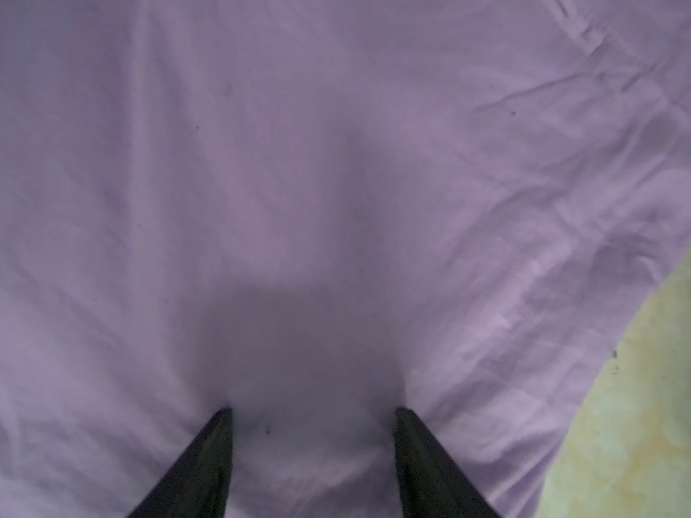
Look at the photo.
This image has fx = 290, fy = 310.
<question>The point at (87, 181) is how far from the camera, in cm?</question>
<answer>roughly 8.0 cm</answer>
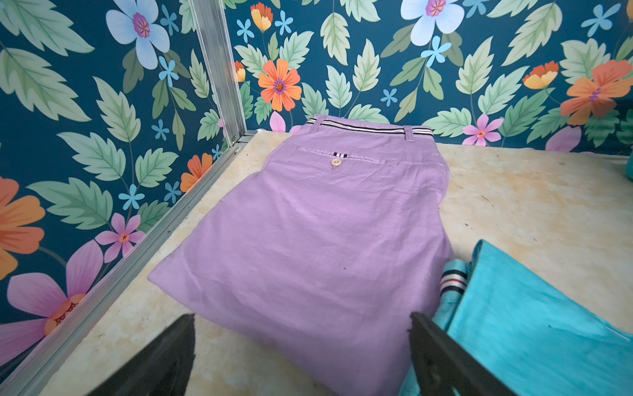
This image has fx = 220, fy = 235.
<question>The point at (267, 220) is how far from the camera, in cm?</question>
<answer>roughly 26.3 cm</answer>
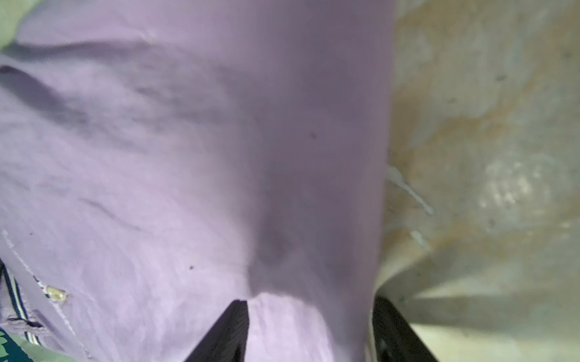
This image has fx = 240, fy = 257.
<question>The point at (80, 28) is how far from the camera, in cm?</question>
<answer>roughly 7.9 cm</answer>
